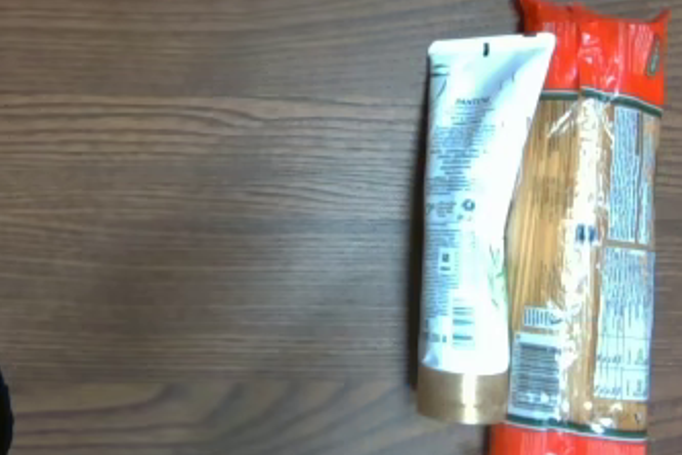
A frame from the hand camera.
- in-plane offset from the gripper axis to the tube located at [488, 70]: right 0.078 m and down 0.045 m
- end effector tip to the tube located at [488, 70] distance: 0.301 m
